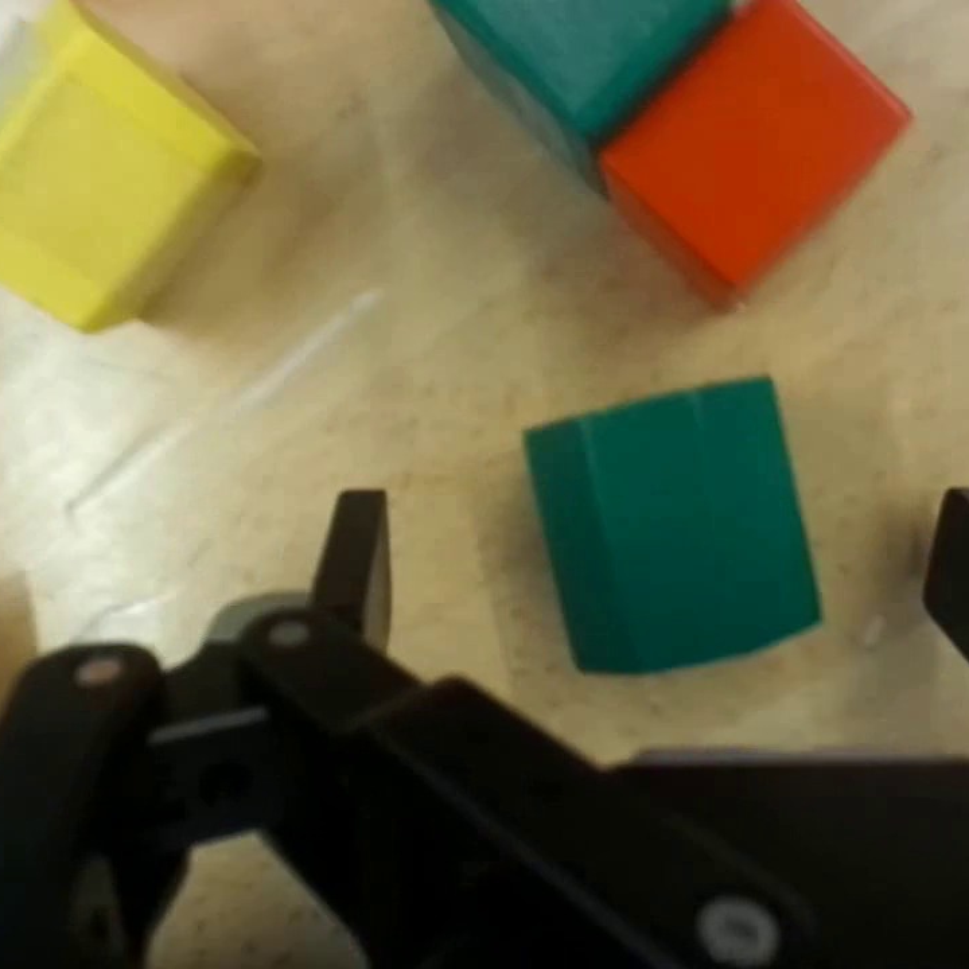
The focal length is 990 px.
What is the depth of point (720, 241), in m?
0.136
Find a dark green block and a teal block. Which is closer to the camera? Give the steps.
Dark green block: at (680, 524), depth ~ 15.1 cm
Teal block: at (587, 61), depth ~ 12.6 cm
Compare the depths: 12.6 < 15.1
Answer: teal block
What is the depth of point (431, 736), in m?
0.089
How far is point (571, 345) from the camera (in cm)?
18.6
